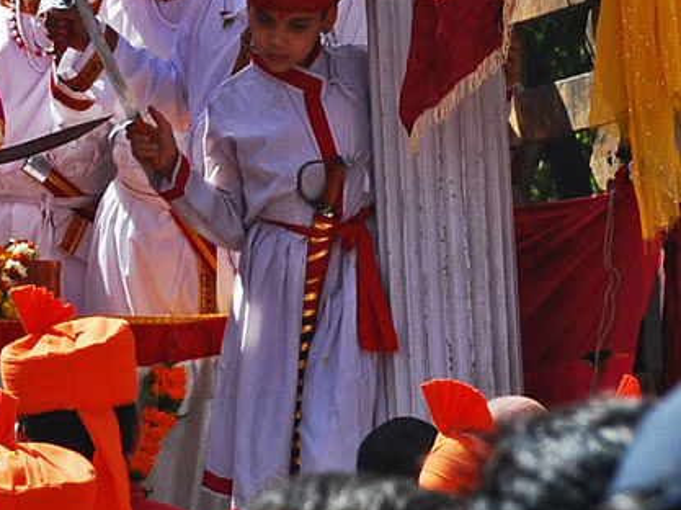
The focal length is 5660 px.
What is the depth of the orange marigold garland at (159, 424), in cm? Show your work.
Endpoints: (158, 365), (141, 485)
True span: about 36.2 cm
Span in pixels = sqrt((158 - 141)^2 + (485 - 365)^2) = 121 px
Distance = focal length * true span / span in pixels = 5660 * 36.2 / 121 = 1693.3 cm
